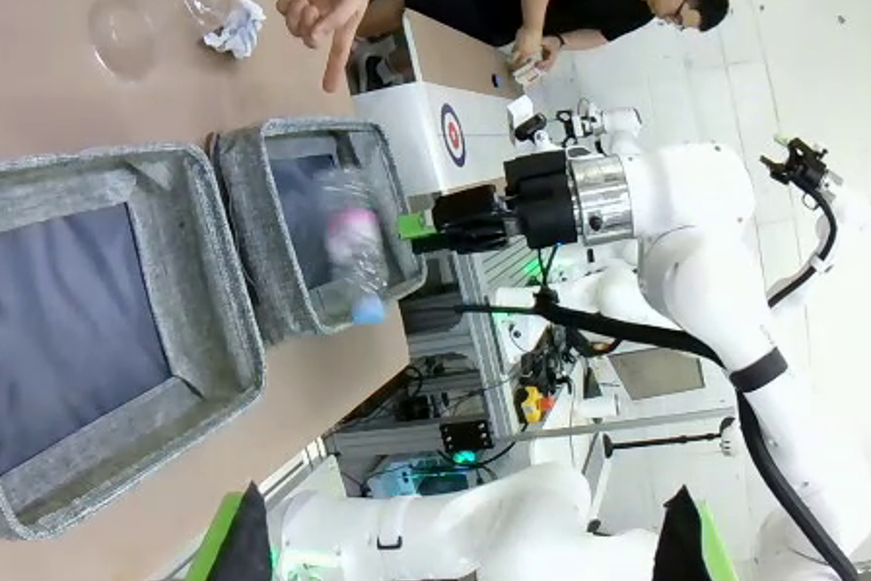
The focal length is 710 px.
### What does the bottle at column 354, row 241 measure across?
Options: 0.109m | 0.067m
0.067m

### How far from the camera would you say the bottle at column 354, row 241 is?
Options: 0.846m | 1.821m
0.846m

